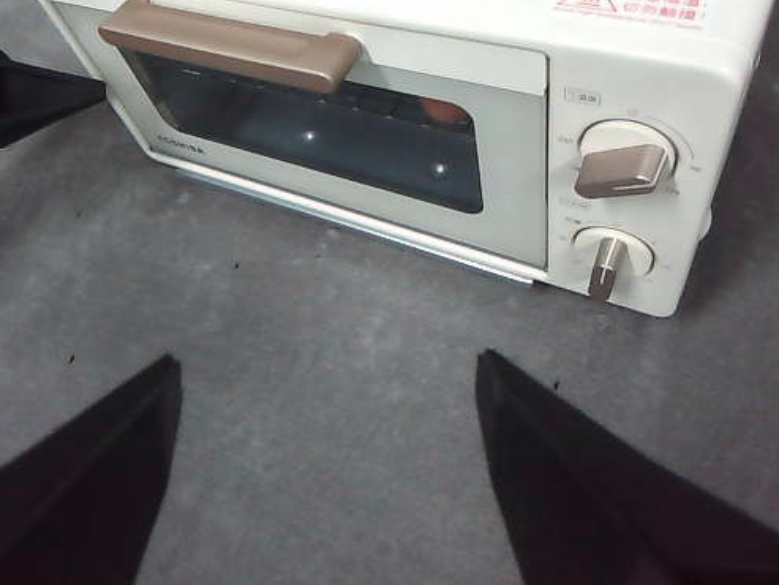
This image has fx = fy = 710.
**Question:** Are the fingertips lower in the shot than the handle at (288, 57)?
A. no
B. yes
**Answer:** B.

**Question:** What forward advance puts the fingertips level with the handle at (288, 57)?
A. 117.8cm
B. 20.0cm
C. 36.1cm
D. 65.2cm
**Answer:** B.

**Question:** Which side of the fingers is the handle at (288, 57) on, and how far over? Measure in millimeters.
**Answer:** 17mm left

